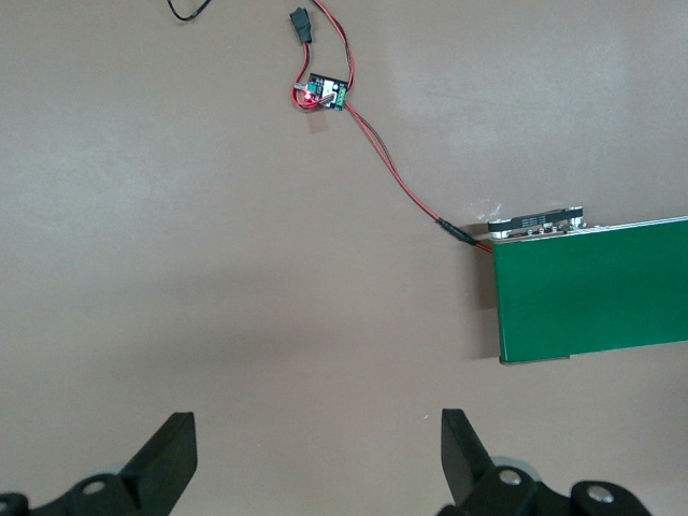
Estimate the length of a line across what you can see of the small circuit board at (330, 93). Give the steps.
True size ≈ 5.0 cm
Opposite edges: (305, 86), (345, 97)
Size in pixels = √((345 - 305)² + (97 - 86)²) = 41 px
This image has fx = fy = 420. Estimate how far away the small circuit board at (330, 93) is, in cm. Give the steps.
Depth = focal length × true size / size in pixels = 420 × 5.0 / 41 = 51.2 cm
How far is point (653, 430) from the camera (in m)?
0.595
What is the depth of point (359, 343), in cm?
58.5
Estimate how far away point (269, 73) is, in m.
0.522
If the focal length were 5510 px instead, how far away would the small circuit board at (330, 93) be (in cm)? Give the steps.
Depth = focal length × true size / size in pixels = 5510 × 5.0 / 41 = 672.0 cm
